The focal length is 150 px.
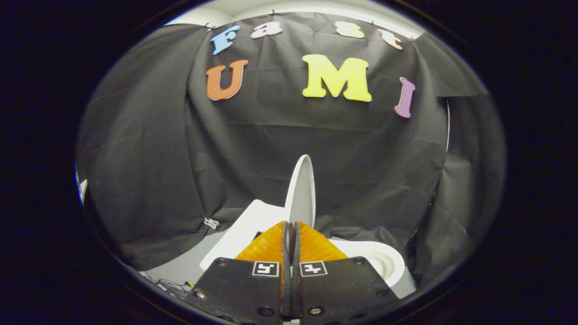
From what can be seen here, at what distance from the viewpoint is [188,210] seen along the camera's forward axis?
948 millimetres

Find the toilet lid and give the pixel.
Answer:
(301,192)

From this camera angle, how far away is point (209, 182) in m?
1.067

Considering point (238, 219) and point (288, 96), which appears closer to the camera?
point (238, 219)

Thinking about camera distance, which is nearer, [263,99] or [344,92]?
[344,92]

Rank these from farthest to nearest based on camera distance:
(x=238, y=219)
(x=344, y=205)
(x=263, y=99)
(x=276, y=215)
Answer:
(x=344, y=205) > (x=263, y=99) > (x=276, y=215) > (x=238, y=219)

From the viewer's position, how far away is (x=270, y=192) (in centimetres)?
105.1

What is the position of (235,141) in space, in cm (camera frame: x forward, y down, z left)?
(95.4, -18.9, 40.3)

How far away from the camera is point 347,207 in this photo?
101.4 cm

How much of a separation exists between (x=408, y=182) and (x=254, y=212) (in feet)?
3.371

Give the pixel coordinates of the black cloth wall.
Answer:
(149, 180)

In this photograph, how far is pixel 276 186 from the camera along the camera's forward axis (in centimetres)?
102.5

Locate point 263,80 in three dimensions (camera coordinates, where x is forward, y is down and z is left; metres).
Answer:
(0.755, -0.611, 0.190)

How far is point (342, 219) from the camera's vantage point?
1.064 meters

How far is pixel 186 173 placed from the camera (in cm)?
92.4

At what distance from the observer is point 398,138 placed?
2.442 ft

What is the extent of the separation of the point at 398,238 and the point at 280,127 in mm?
1354

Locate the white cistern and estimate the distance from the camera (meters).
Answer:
[245, 225], 0.375 meters

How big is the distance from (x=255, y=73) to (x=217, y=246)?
1.029m

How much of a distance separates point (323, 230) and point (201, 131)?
137.7cm
